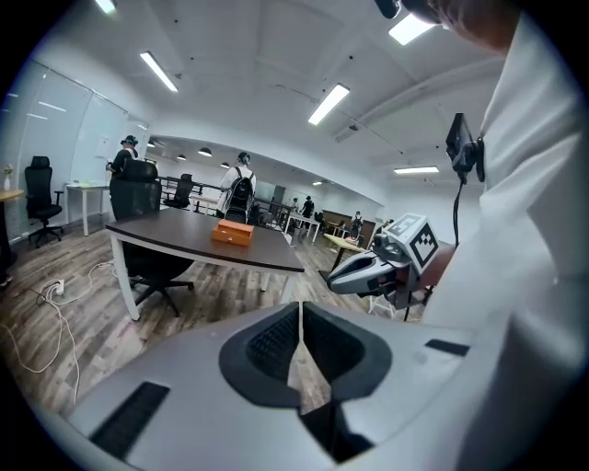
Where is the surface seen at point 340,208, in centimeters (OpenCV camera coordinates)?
(181.7, -111.1, 552.2)

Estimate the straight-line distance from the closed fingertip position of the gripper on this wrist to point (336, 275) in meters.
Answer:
0.140

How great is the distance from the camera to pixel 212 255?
62.1cm

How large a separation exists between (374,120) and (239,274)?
12.632 ft

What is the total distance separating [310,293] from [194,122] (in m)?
4.915

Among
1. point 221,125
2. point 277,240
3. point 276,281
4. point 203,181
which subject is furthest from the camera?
point 203,181

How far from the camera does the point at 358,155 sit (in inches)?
157.89

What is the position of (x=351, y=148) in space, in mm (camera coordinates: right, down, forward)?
(1720, -2715, 3760)

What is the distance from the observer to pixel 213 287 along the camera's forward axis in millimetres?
1373

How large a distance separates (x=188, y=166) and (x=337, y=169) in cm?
578.1

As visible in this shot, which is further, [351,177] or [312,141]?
[351,177]

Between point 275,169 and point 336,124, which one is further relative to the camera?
point 275,169

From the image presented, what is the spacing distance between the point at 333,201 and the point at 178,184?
535.5 cm

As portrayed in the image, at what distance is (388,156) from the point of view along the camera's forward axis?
3237 millimetres

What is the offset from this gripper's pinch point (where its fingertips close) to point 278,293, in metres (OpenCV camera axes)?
(-0.230, 0.690, 1.555)

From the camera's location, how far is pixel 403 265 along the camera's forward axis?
173 millimetres

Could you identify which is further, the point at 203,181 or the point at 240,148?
the point at 203,181

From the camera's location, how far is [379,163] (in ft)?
12.525

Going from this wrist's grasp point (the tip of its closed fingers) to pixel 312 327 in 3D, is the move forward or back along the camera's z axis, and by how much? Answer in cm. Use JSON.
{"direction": "back", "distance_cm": 1.9}

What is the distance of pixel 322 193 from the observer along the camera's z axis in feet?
18.141

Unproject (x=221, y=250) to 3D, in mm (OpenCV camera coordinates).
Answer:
(-396, 82, 682)

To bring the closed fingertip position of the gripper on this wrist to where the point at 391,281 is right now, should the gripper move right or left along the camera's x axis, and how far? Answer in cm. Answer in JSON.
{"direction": "right", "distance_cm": 14.7}

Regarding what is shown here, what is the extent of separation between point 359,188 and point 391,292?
4951 mm

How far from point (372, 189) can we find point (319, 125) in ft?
9.211

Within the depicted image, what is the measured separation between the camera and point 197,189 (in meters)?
3.291

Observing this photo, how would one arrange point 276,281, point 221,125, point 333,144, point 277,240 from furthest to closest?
point 333,144, point 221,125, point 276,281, point 277,240

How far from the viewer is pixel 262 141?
3.286 metres
